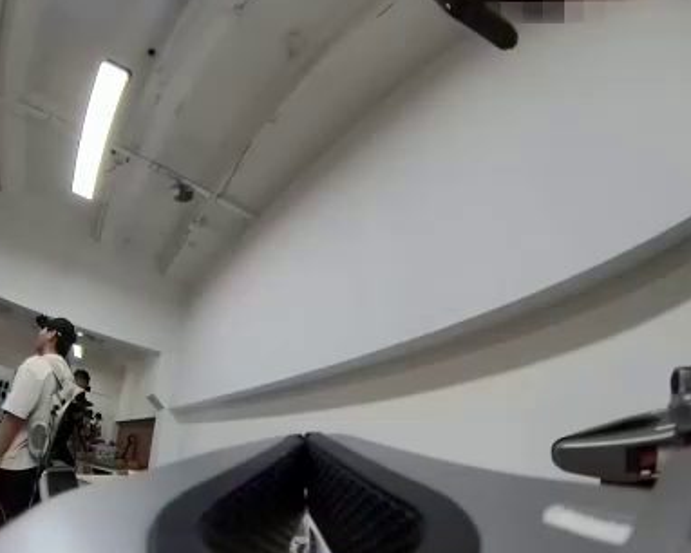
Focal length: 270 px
What's the distance between the spot at pixel <268, 163> and the spot at pixel <398, 120>? (Unit: m) Leave out the unit.
1.04
What's the distance between the spot at pixel <147, 331> and the spot at pixel <389, 85>? (Unit: m) Leave out the unit.
3.26
What's the distance between the spot at pixel <520, 206> and the spot at pixel <75, 178>? (Unit: m) Leave out the unit.
2.71
In terms of distance to the camera, which is greater: the spot at pixel <520, 206> or the spot at pixel <147, 331>?
spot at pixel <147, 331>
